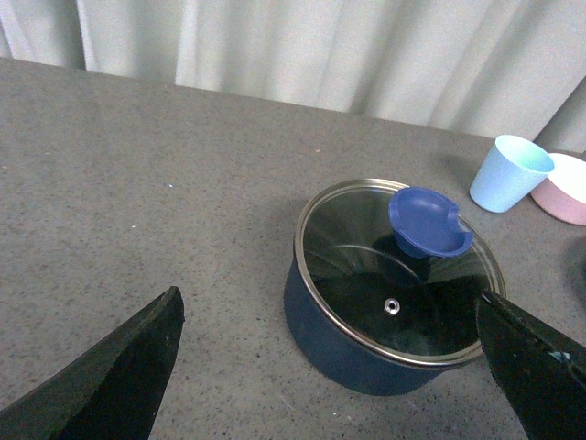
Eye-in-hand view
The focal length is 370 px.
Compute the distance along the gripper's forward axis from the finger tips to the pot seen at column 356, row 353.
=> 8.6 cm
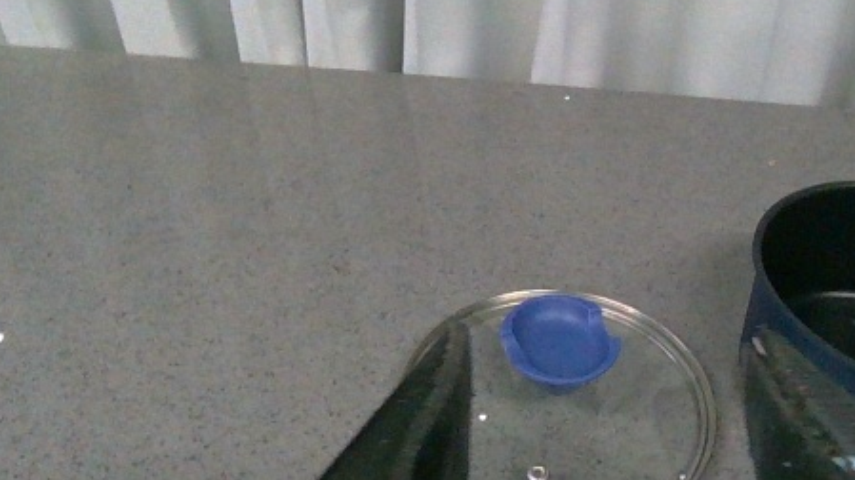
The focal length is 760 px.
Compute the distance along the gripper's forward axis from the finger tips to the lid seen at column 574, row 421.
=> 20.5 cm
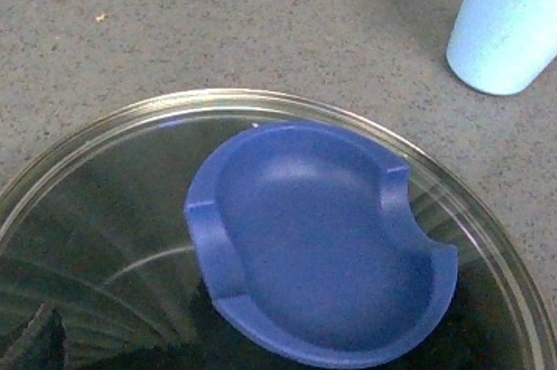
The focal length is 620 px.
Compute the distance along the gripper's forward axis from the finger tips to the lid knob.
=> 3.7 cm
